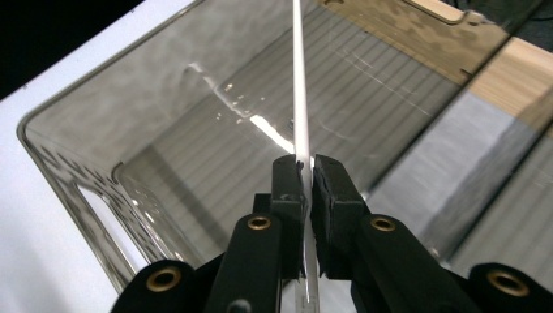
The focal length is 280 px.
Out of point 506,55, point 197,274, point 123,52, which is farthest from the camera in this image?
point 506,55

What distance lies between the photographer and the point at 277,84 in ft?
0.76

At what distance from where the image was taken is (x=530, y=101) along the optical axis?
0.20m

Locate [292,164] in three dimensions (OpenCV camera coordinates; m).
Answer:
(0.005, 0.003, 0.094)

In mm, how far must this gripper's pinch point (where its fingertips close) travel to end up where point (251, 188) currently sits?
94

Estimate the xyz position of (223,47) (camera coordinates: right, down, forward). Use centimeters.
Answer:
(-4.0, -8.3, 21.7)

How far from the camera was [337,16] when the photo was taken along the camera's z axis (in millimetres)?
254

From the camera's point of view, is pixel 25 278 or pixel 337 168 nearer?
pixel 337 168

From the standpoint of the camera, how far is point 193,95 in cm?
22.5

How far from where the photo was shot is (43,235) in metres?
0.21

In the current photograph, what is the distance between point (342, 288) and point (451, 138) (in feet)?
0.42

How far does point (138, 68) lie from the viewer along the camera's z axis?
17.8 cm

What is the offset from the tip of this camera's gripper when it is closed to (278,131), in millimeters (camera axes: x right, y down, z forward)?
(-7, -26, 104)

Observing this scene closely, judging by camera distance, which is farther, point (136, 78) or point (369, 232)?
point (136, 78)

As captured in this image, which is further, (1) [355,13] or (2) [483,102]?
(1) [355,13]

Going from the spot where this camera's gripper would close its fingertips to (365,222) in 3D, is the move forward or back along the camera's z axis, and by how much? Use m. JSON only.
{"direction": "back", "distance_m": 0.043}

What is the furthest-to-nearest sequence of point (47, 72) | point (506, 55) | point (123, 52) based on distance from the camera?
1. point (47, 72)
2. point (506, 55)
3. point (123, 52)

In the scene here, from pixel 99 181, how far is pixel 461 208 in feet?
0.79

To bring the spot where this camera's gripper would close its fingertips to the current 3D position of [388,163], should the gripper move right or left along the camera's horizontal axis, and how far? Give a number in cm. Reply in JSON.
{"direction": "right", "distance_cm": 7.0}

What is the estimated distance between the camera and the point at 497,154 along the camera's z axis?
193 millimetres

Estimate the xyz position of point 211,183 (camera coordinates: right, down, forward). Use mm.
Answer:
(-47, 19, 207)

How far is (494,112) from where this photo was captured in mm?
204

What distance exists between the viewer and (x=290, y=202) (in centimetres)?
7.4

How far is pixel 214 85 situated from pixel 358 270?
0.20 metres

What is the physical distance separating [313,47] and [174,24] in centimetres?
11.8

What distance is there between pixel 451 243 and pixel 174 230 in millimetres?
182
